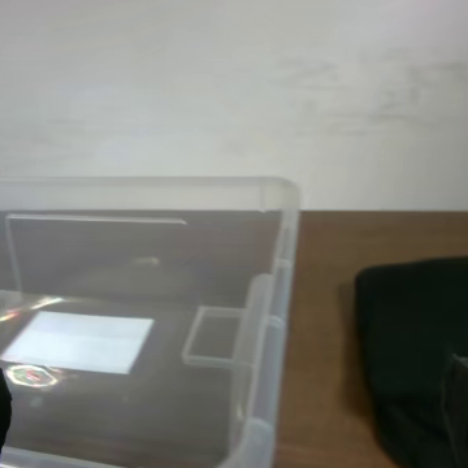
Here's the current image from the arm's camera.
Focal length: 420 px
If you cut the picture in two and binned the half without the part of the container seen at <102, 285>, which half, right or left, did you bin?
Answer:
Right.
Between the container seen at <102, 285> and the image centre, which has the larger pixel x-coordinate, the object or the centre?
Answer:
The centre.
